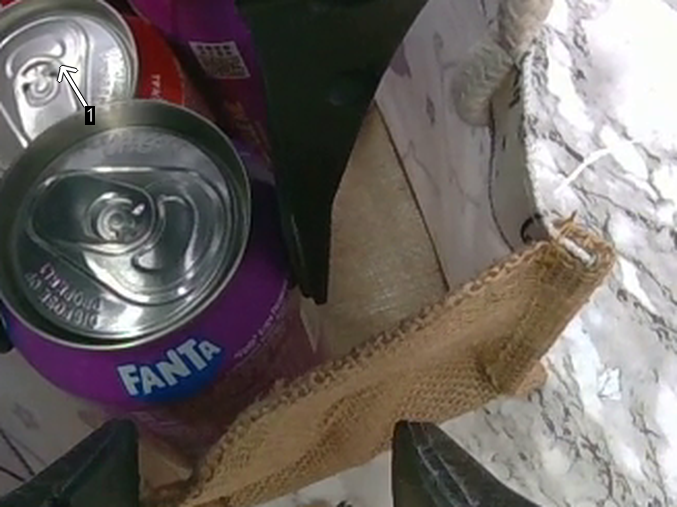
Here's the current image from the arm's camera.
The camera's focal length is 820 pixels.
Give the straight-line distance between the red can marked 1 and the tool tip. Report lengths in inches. 4.7 inches
